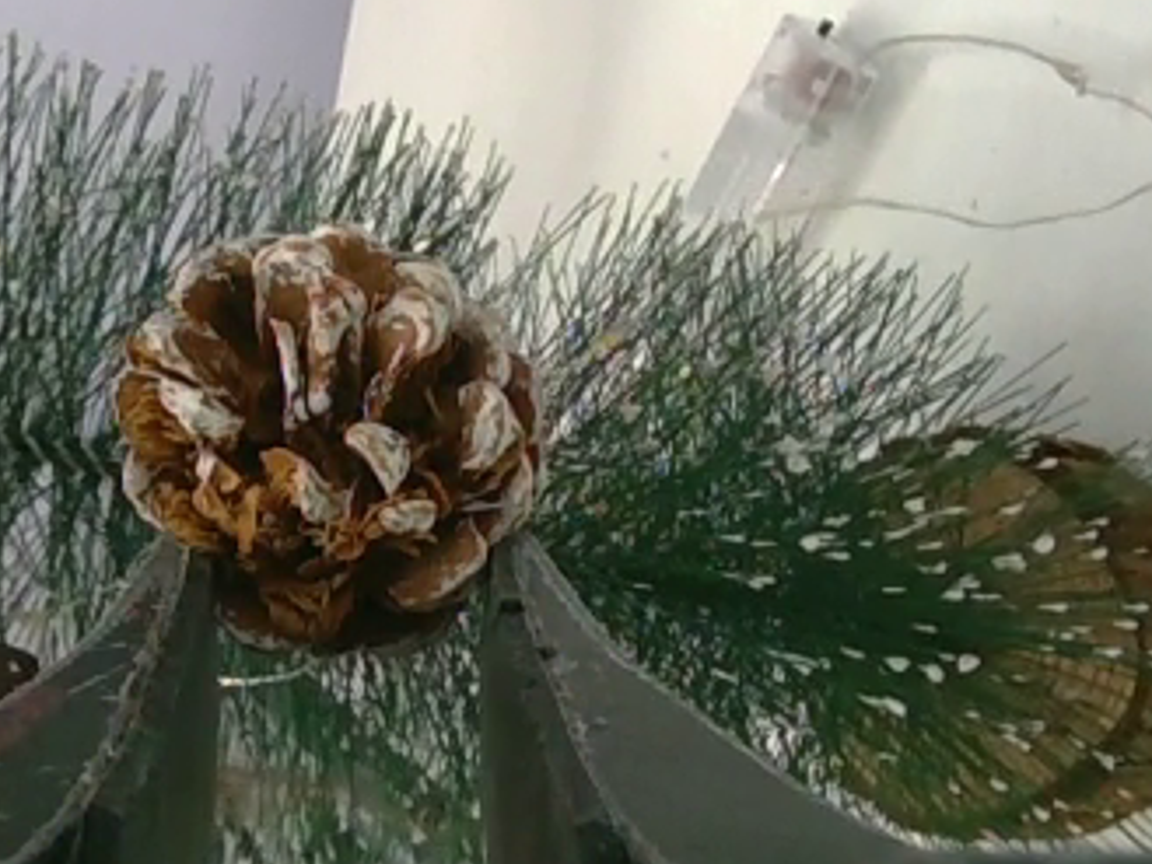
Turning the image 90 degrees counterclockwise, in which half would the pinecone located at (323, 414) land, bottom or top?
(a) bottom (b) top
Answer: (a)
If the pinecone were pushed to the left in the image, would it end up nearer the photo's centre?
(a) no (b) yes
Answer: (a)
